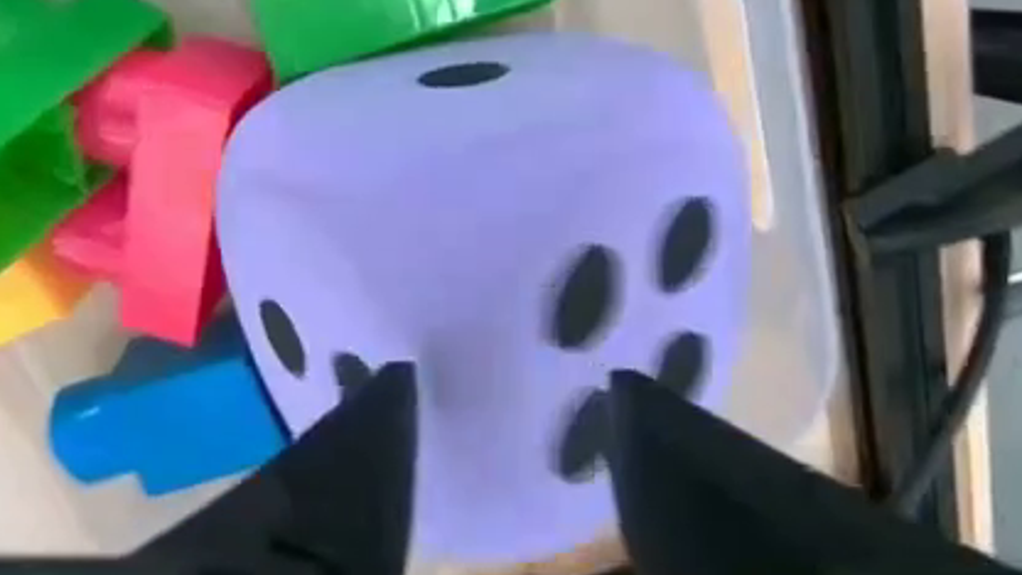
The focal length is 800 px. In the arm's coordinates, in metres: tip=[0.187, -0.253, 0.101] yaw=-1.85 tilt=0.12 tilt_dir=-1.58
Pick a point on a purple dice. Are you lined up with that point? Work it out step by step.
Purple dice: pixel (475, 283)
Spot straight below the gripper: (507, 376)
Error right in the picture: about -0.004 m
Error up in the picture: about 0.014 m
Picture right, in the arm's axes = (cos(yaw), sin(yaw)) = (cos(-1.85), sin(-1.85)) = (-0.276, -0.961)
Picture up, in the arm's axes = (-sin(yaw), cos(yaw)) = (0.961, -0.276)
Move = error right * picture right + error up * picture up = -0.004 * (-0.276, -0.961) + 0.014 * (0.961, -0.276) = (0.015, 0.000) m
New position = tip + move = (0.187, -0.253) + (0.015, 0.000) = (0.202, -0.253) m
Distance to move = sqrt(0.015^2 + 0.000^2) = 0.015 m
Lined up (within 0.02 m)? 0.015 < 0.02, so yes
